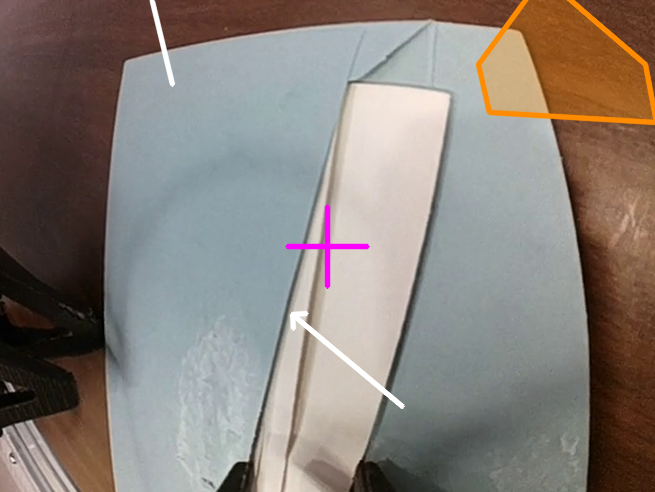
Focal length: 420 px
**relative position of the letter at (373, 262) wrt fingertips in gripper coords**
0.5 inches right, 2.0 inches up and 0.6 inches forward to reach the letter at (373, 262).

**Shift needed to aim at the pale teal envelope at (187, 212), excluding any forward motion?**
Shift it 1.3 inches left and 2.0 inches up.

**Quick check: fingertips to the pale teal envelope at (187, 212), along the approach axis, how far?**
About 2.0 inches.

